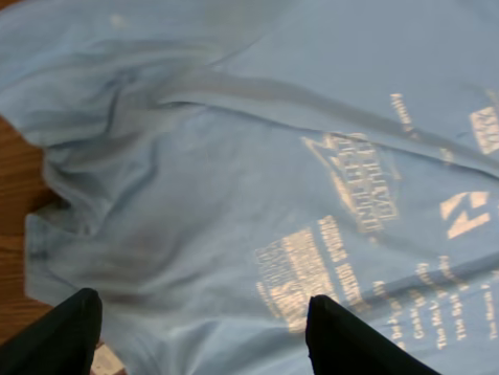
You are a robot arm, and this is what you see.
To be in line with the light blue T-shirt near column 287, row 139, the fingertips should slide 0.061 m to the right.
Counting only the direction the gripper points, the light blue T-shirt near column 287, row 139 is ahead of the jaw tips by 0.174 m.
